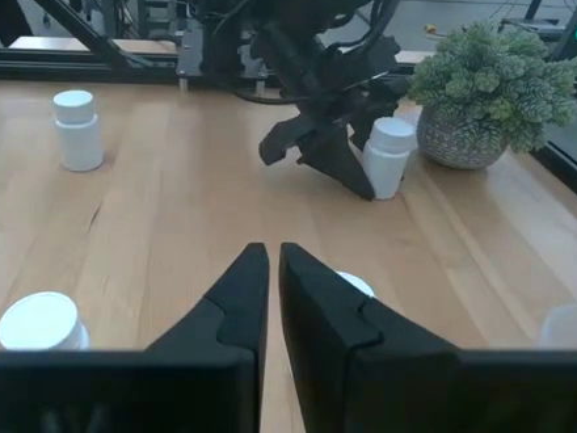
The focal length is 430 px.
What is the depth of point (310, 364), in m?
0.08
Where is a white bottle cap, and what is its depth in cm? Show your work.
Location: (72, 100)
Opposite edges: (53, 109), (94, 105)
Apparent size = √((94 − 53)² + (109 − 105)²) = 41 px
Real size ≈ 3.6 cm
Distance from the camera = focal length × real size ÷ apparent size = 430 × 3.6 ÷ 41 = 37.8 cm
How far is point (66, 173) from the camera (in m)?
0.42
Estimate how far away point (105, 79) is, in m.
0.60
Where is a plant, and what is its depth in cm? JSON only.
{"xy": [489, 85], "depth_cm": 37.7}
